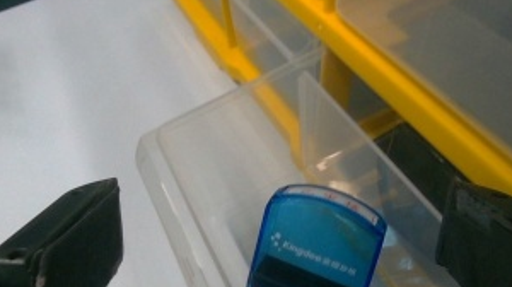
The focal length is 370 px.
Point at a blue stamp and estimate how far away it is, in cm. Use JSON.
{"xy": [314, 260], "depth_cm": 15.0}
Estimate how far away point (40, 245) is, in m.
0.06
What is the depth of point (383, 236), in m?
0.14
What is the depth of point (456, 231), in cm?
8.4
